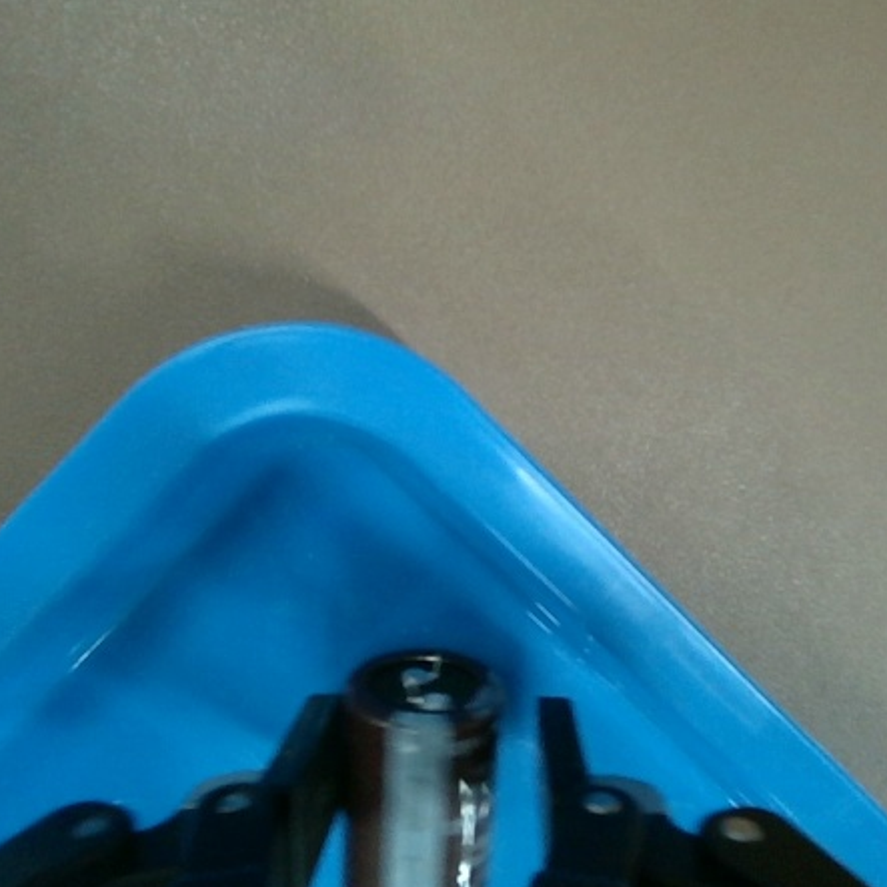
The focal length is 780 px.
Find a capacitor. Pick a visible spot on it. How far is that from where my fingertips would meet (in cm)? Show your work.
Where the fingertips would meet: pixel (438, 766), depth ≈ 16.4 cm
Capacitor: pixel (425, 709), depth ≈ 13.8 cm
Forward = object depth - fingertip depth = 13.8 - 16.4 = -2.6 cm
Right of the fingertips ≈ -0.1 cm
Down from the fingertips ≈ -2.0 cm
Distance = √(forward² + right² + down²) = √((-2.6)² + (-0.1)² + (-2.0)²) = 3.3 cm
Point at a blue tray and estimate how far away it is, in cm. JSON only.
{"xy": [295, 505], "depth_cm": 15.1}
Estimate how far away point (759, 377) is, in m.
0.16
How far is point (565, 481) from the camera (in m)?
0.16
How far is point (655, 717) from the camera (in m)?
0.17
